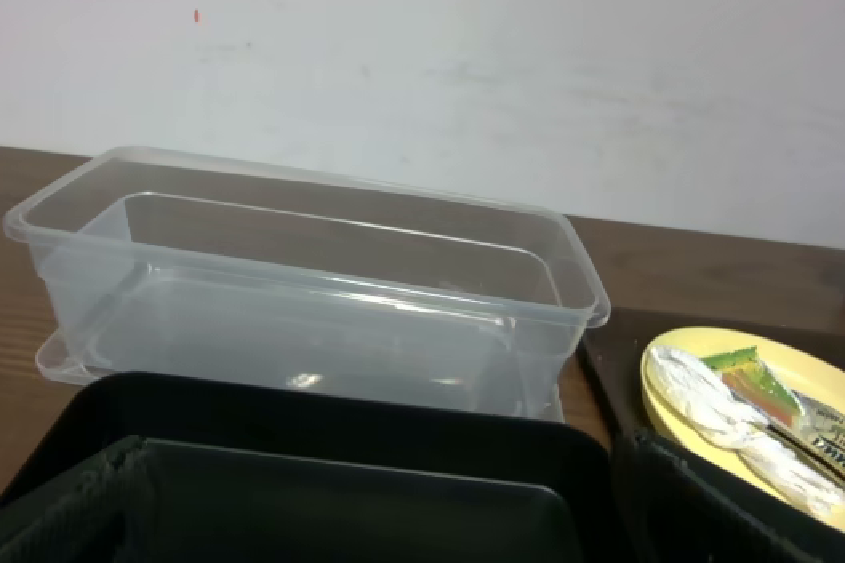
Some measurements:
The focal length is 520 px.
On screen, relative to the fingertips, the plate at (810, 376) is higher.
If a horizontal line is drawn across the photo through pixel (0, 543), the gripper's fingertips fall above it.
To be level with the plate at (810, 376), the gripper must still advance 238 mm.
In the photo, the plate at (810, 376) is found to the right of the gripper.
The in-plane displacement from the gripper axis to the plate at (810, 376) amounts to 316 mm right and 161 mm down.
